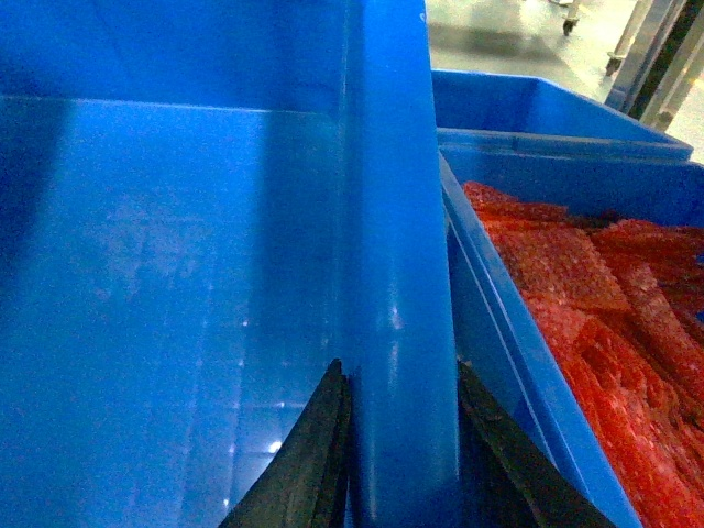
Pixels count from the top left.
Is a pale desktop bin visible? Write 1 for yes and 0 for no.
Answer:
0
How far away does the bin seen at (528, 352) sit from the point where this was shot in millimeters? No need to be exact. Just the number.
Answer:
222
From the camera, how far is the point at (226, 69) in millimeters? No need to be exact. Just the number.
Answer:
258
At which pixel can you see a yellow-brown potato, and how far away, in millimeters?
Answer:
Not in this picture
Depth check: is the point at (300, 52) in front of the point at (12, 470) from the camera's point of view? Write 1 for yes and 0 for no.
Answer:
0
